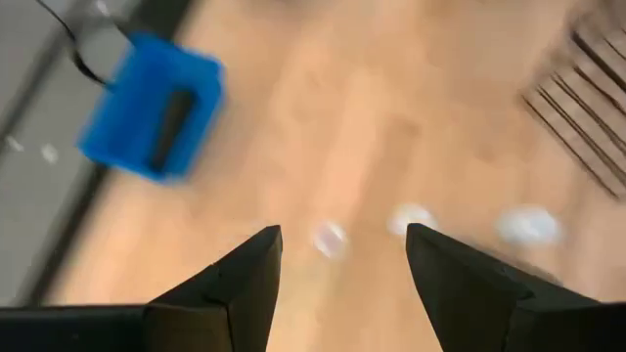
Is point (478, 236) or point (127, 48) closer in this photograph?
point (478, 236)

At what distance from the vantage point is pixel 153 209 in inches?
14.82

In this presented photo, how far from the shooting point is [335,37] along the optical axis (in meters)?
0.43

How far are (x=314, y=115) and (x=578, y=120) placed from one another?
32.8cm

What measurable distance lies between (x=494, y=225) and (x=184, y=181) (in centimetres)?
36.8

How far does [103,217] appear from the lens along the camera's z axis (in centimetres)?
37.6

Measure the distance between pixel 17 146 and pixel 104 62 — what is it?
15.1cm

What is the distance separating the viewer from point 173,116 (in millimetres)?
366

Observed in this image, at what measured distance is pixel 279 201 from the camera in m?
0.37

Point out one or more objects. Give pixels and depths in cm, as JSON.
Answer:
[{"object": "small white vial", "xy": [329, 238], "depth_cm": 36.3}]

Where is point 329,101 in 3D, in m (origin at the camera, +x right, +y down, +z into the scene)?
(0.017, -0.100, 0.405)

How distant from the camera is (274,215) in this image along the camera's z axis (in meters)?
0.37

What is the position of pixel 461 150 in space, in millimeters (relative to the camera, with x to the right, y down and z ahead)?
(178, -36, 385)

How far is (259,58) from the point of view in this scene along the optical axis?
1.388 feet

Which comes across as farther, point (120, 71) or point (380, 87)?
point (380, 87)

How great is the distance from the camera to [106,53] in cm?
42.3

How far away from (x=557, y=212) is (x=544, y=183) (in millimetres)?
36
